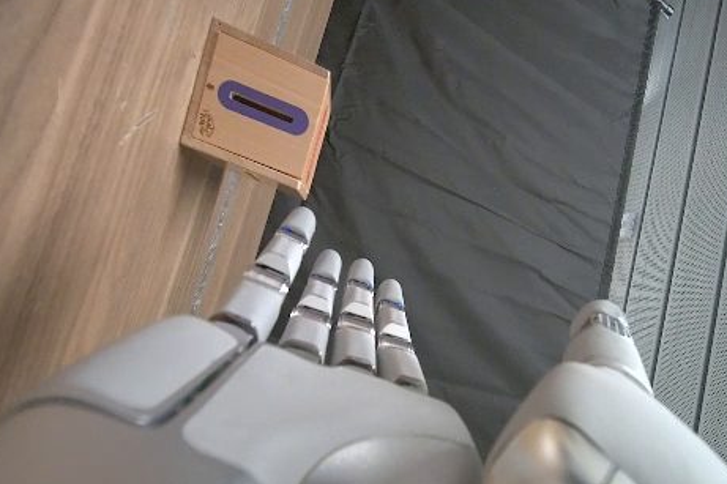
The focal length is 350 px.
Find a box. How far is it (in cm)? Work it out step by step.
Location: (257, 117)
Edge pixels: (235, 162), (283, 53)
Size in pixels = √((283 - 235)² + (162 - 53)²) = 119 px
Actual size ≈ 8.5 cm
Depth = focal length · actual size / size in pixels = 350 · 8.5 / 119 = 25.0 cm
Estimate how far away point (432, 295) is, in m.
0.775
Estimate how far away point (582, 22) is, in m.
0.946
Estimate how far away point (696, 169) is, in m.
1.635
